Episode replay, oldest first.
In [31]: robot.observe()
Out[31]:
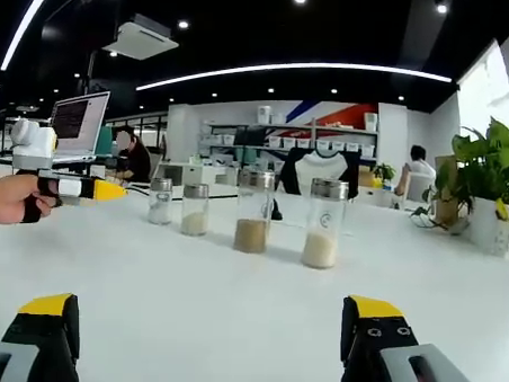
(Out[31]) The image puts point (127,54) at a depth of 2838 mm.
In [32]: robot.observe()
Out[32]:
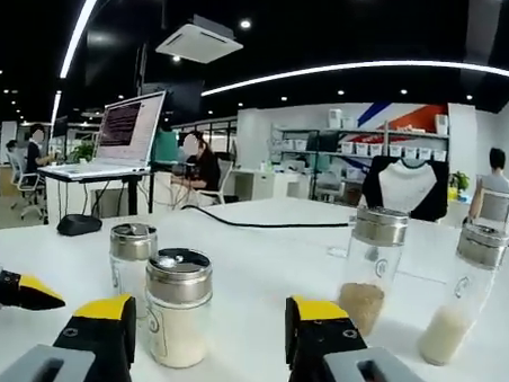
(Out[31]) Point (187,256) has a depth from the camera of 311 mm.
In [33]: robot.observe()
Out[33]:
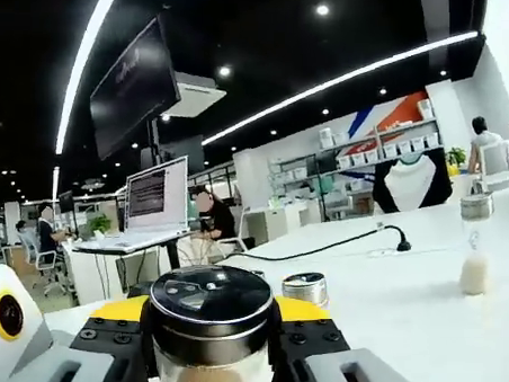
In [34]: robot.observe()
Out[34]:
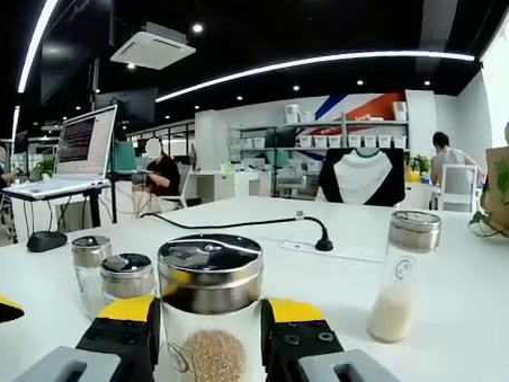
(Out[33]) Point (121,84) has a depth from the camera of 730 mm.
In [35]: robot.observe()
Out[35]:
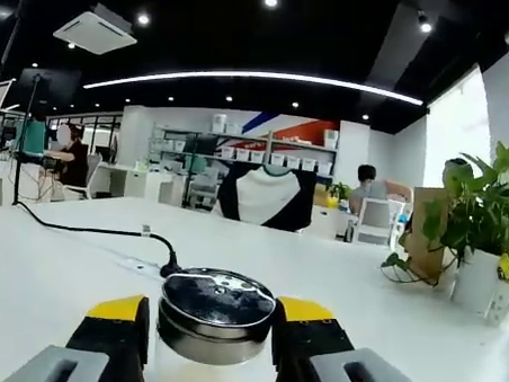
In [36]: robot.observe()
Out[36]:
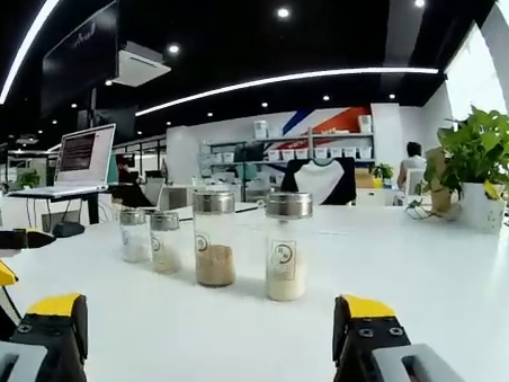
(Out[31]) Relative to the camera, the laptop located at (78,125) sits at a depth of 666 mm.
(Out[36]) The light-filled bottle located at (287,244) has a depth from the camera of 245 mm.
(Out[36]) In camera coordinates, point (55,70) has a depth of 684 mm.
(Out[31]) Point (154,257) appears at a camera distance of 286 mm.
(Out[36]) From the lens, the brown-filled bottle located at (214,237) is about 280 mm away.
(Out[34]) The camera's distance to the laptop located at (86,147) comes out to 627 mm.
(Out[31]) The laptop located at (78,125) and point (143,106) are 5389 mm apart.
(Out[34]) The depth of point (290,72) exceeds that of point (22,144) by 2220 mm.
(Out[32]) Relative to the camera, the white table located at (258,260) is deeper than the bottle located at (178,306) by 248 mm.
